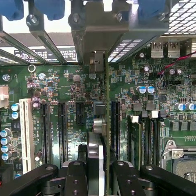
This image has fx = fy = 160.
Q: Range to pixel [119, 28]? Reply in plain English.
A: The picture puts pixel [119, 28] at a depth of 8.0 centimetres.
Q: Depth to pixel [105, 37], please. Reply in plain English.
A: Along the camera's viewing axis, pixel [105, 37] is 9.0 centimetres out.
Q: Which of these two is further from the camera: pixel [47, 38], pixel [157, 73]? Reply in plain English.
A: As for pixel [47, 38] and pixel [157, 73], the farther away is pixel [157, 73].
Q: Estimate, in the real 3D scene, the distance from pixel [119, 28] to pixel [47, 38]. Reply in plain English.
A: The straight-line distance between pixel [119, 28] and pixel [47, 38] is 4.0 centimetres.
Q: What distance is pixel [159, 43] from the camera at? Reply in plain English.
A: Seen from the camera, pixel [159, 43] lies at a depth of 17.2 centimetres.
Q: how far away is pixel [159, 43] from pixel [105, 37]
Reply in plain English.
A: Going straight from pixel [105, 37] to pixel [159, 43] covers 10.4 centimetres.
